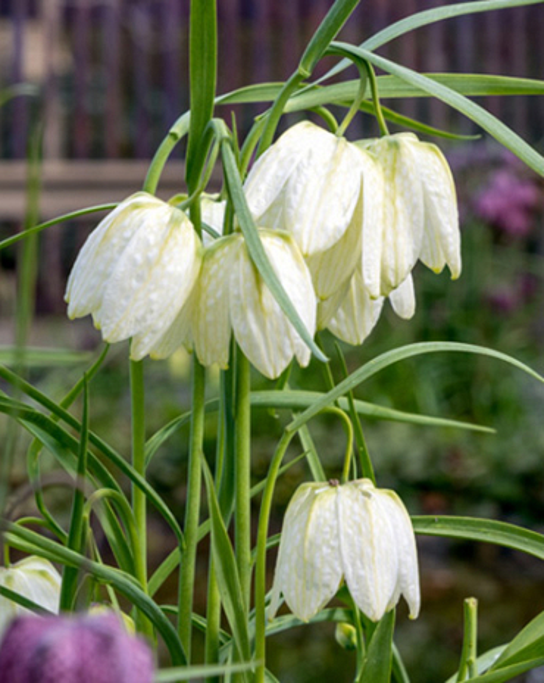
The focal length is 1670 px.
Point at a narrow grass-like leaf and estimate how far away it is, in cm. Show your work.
Position in the image: (360, 408)
Edges: (252, 393), (493, 432)
Apparent size = sqrt((493 - 252)^2 + (432 - 393)^2) = 244 px
Actual size: about 6.8 cm
Depth = focal length * actual size / apparent size = 1670 * 6.8 / 244 = 46.5 cm
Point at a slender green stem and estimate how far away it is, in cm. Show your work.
Position in the image: (193, 510)
Edges: (187, 660), (199, 362)
Apparent size = sqrt((199 - 187)^2 + (660 - 362)^2) = 298 px
Actual size: about 7.7 cm
Depth = focal length * actual size / apparent size = 1670 * 7.7 / 298 = 43.2 cm
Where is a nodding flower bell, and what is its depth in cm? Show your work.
Position in the image: (318, 199)
Edges: (290, 128), (347, 277)
Apparent size = sqrt((347 - 290)^2 + (277 - 128)^2) = 160 px
Actual size: about 4.0 cm
Depth = focal length * actual size / apparent size = 1670 * 4.0 / 160 = 41.8 cm
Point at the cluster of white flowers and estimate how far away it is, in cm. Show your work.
Position in the image: (305, 243)
Edges: (69, 314), (455, 199)
Apparent size = sqrt((455 - 69)^2 + (314 - 199)^2) = 403 px
Actual size: about 10.0 cm
Depth = focal length * actual size / apparent size = 1670 * 10.0 / 403 = 41.4 cm
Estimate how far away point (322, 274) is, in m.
0.43
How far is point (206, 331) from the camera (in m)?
0.41
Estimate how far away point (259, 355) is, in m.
0.40
